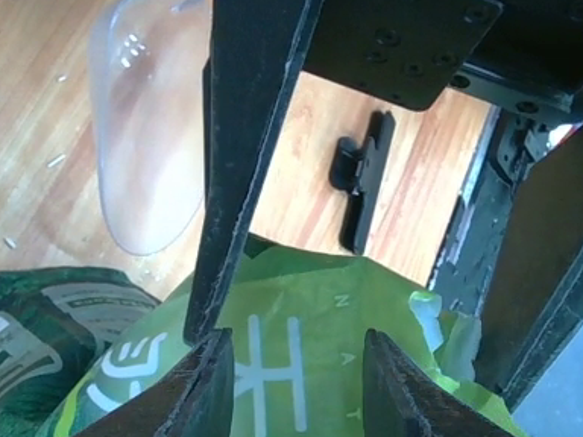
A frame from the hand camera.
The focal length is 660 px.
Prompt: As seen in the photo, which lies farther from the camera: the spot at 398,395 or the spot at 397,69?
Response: the spot at 397,69

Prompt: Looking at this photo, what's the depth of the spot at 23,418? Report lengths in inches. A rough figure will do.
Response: 8 in

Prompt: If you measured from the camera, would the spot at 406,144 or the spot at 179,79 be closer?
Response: the spot at 179,79

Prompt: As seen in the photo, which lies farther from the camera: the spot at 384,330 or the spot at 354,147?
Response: the spot at 354,147

